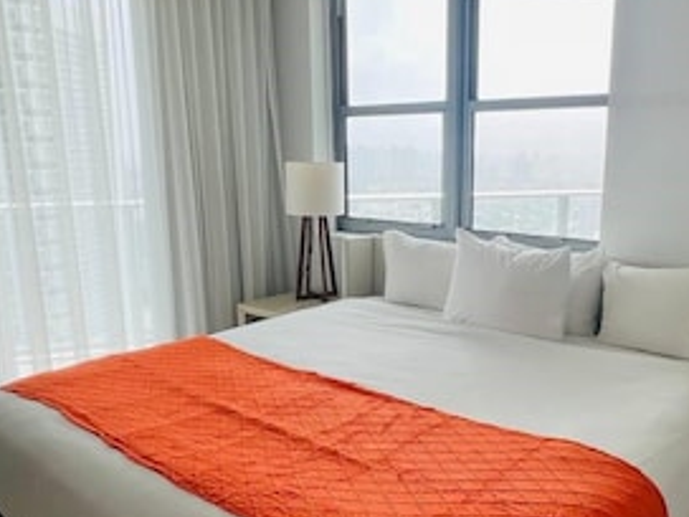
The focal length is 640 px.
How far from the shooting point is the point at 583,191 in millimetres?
2772

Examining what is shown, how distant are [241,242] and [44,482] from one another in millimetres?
2251

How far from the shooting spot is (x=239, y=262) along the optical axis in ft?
12.2

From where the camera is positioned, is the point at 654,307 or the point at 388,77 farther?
the point at 388,77

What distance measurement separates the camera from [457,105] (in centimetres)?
316

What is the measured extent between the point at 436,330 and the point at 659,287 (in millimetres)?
830

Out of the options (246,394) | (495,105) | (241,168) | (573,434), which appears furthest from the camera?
(241,168)

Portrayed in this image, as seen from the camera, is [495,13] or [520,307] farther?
[495,13]

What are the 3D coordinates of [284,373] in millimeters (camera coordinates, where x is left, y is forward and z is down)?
(170, 2053, 373)

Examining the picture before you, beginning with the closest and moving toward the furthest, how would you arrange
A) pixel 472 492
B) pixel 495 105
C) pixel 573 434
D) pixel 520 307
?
pixel 472 492
pixel 573 434
pixel 520 307
pixel 495 105

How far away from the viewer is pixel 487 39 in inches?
121

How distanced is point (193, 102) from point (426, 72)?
1200 millimetres

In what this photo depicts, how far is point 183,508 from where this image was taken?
4.19 feet

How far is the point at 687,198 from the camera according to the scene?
2308 millimetres

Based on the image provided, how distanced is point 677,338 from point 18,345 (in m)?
2.70

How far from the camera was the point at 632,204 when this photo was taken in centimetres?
246

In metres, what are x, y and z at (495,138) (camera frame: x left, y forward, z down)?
(-0.76, 3.08, -0.58)

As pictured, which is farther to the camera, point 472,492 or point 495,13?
point 495,13

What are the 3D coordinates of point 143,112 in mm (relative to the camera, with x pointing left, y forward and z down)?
(936, 3278, -690)

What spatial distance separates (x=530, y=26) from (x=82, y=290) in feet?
7.87

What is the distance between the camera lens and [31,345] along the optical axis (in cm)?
299

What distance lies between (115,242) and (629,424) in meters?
2.53
